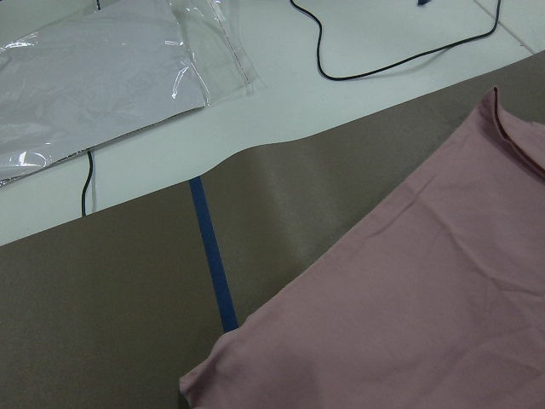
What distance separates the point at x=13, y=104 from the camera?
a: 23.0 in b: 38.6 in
a

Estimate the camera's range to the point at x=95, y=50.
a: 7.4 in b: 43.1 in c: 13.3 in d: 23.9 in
d

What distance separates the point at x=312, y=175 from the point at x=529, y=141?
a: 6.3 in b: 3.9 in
a

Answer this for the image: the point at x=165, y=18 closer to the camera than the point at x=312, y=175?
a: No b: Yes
a

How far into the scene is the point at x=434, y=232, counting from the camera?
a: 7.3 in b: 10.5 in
b

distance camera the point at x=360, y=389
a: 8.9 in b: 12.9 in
a

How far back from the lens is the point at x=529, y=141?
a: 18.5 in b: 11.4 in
b

